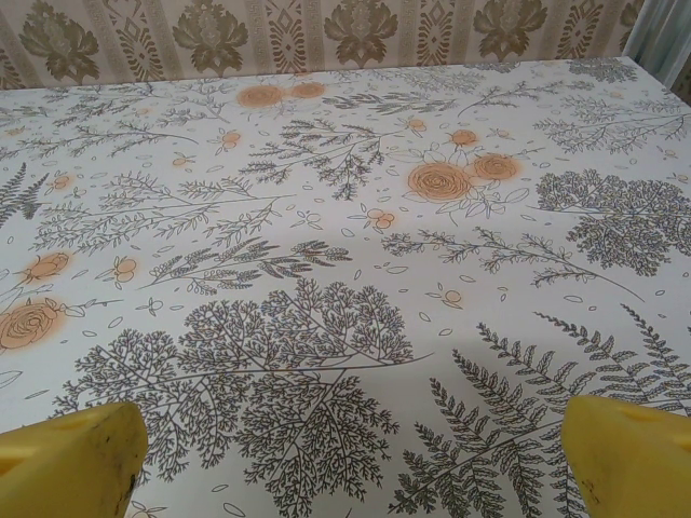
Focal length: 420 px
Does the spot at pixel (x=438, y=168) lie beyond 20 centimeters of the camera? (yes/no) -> yes
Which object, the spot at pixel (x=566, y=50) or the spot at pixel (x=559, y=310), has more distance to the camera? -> the spot at pixel (x=566, y=50)
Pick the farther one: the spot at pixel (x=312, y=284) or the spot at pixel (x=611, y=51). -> the spot at pixel (x=611, y=51)
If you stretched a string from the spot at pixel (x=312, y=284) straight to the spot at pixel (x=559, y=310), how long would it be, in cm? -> 12.2 centimeters
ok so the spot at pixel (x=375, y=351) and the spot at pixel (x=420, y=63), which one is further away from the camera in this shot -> the spot at pixel (x=420, y=63)
